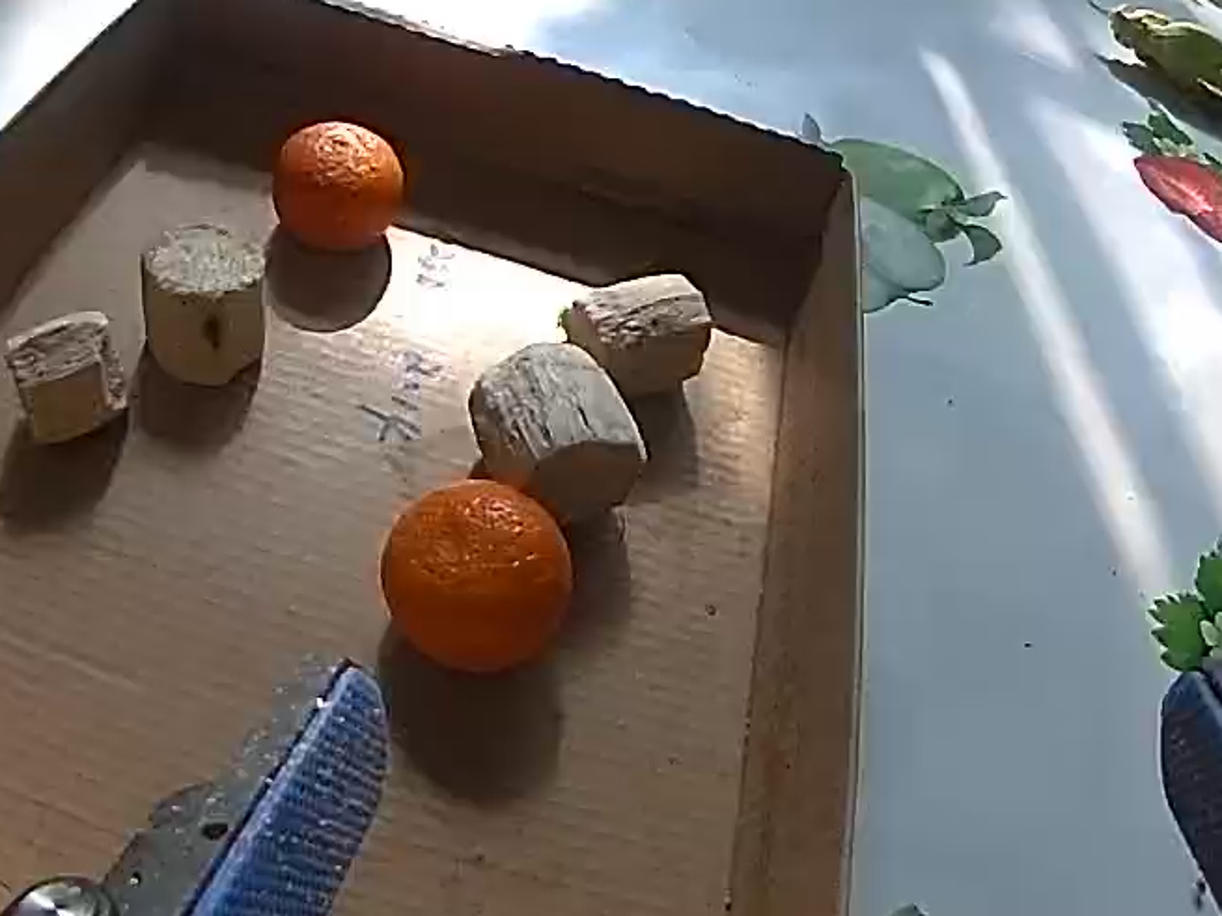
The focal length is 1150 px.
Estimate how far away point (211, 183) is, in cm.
27.9
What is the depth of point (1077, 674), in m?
0.27
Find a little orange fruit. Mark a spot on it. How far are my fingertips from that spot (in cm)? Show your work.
Where the fingertips would meet: pixel (773, 653), depth ≈ 13.1 cm
Little orange fruit: pixel (474, 575), depth ≈ 19.8 cm
Ahead = object depth - fingertip depth = 19.8 - 13.1 = 6.7 cm
Right of the fingertips ≈ -5.4 cm
Down from the fingertips ≈ 0.5 cm
Straight-line distance = √(ahead² + right² + down²) = √(6.7² + (-5.4)² + 0.5²) = 8.6 cm
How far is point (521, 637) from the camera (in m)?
0.20
